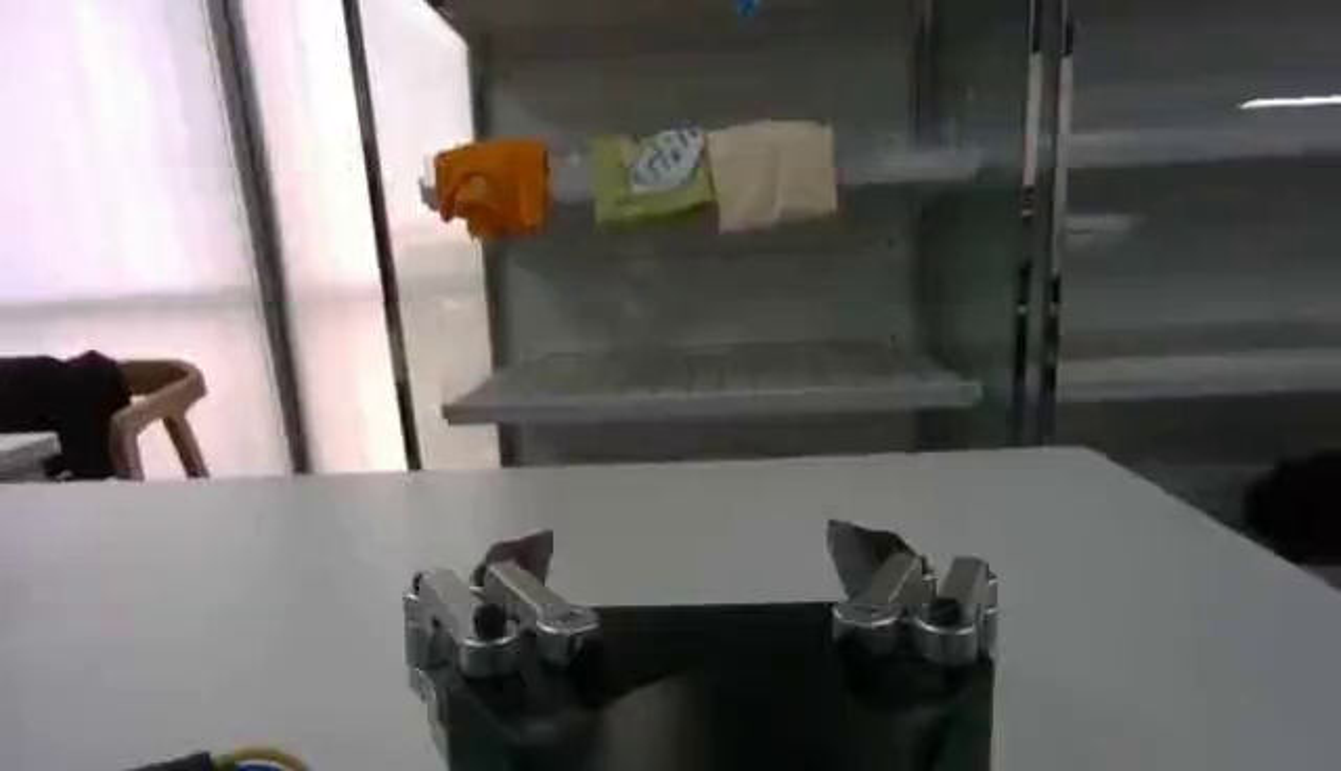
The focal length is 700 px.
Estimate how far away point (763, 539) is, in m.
0.475
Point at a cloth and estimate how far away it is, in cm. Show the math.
Position in the image: (770, 156)
Opposite edges: (712, 182), (833, 164)
Apparent span = √((833 − 712)² + (182 − 164)²) = 122 px
True span ≈ 18.9 cm
Depth = focal length × true span ÷ apparent span = 700 × 18.9 ÷ 122 = 108.4 cm
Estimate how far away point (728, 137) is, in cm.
109.0
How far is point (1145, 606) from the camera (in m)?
0.365
